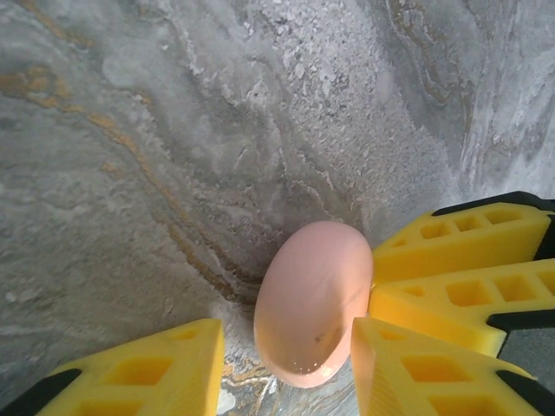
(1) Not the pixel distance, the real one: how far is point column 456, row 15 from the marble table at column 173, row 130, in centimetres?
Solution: 16.1
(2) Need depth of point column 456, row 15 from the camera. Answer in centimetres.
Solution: 16.5
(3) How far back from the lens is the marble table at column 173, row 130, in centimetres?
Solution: 7.8
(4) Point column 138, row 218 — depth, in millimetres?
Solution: 77
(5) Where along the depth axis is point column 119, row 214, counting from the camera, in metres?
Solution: 0.074
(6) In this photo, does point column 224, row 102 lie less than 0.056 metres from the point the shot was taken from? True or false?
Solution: false
